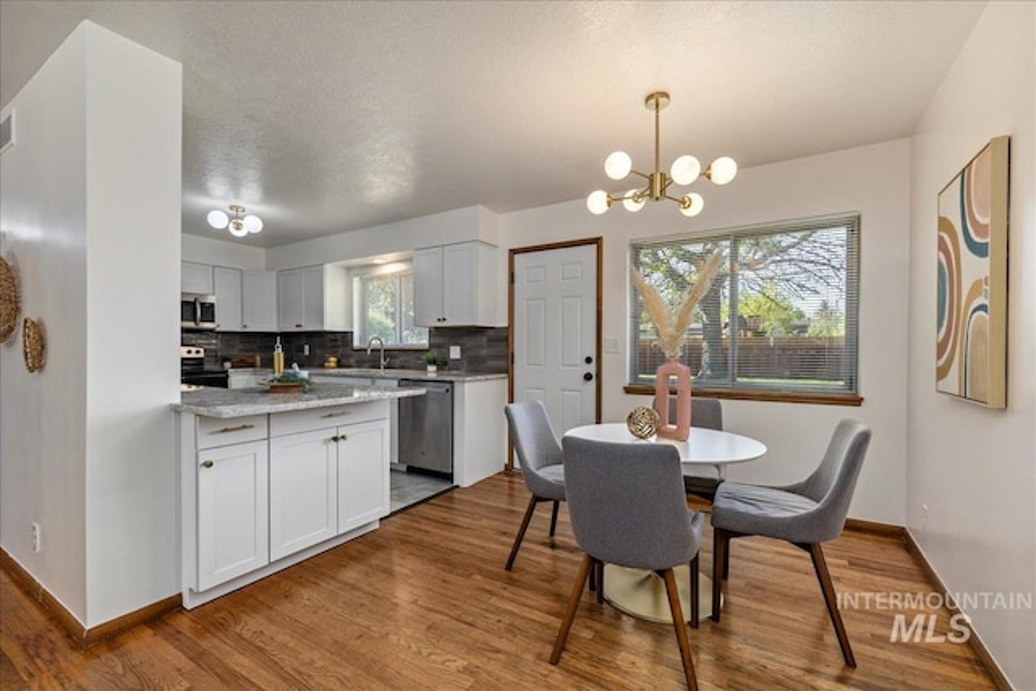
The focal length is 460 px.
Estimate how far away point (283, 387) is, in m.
2.584
